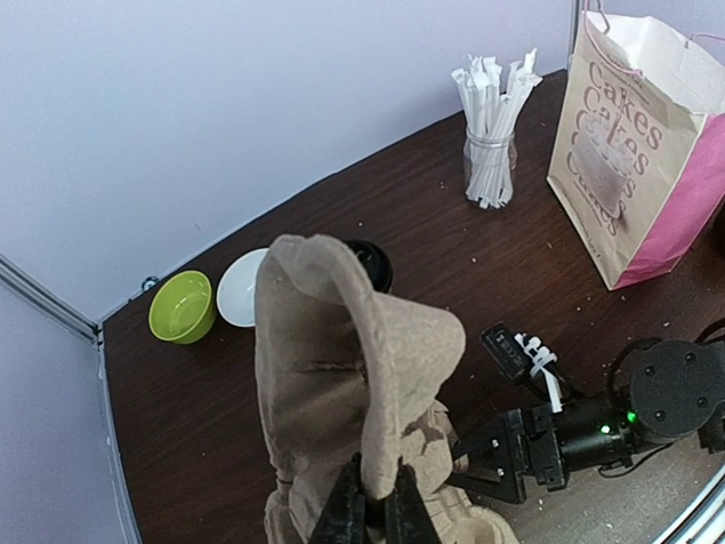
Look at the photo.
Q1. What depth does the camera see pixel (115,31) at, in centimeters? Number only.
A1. 35.1

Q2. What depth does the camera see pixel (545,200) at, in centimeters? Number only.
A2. 52.0

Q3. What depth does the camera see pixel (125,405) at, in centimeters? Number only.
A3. 49.3

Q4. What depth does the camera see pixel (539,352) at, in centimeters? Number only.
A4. 28.1

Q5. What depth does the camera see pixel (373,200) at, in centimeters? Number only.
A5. 59.5

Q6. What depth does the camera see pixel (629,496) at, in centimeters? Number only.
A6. 28.6

